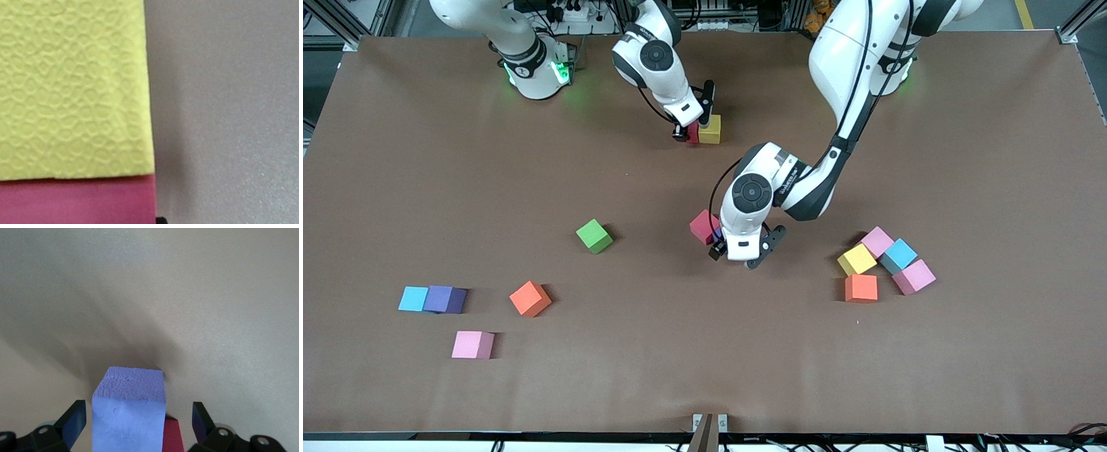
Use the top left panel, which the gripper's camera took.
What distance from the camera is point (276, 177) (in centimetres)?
17.4

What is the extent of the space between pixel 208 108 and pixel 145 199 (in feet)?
0.221

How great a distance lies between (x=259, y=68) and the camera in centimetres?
17.0

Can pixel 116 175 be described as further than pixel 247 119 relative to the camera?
No

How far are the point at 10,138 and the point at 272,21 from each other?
0.389 ft

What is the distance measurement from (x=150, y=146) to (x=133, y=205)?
19 mm

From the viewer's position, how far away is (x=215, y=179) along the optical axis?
174mm

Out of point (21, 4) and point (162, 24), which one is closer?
point (21, 4)

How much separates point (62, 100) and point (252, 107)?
9.2cm

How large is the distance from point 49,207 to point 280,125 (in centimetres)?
10.6

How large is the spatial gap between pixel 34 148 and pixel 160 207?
80 mm

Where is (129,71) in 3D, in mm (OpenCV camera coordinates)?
(-6, -12, 110)

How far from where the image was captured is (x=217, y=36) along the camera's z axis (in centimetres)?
16.9

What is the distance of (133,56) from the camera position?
0.110m

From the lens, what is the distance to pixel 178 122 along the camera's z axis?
0.564 ft

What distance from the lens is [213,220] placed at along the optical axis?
17.6 cm

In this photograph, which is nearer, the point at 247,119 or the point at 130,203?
the point at 130,203

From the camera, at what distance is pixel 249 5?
0.167 metres

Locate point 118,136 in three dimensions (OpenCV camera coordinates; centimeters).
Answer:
(-0.9, 0.7, 11.2)

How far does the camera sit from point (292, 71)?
16.9 centimetres

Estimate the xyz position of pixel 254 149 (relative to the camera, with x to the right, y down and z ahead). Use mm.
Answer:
(45, 16, 173)
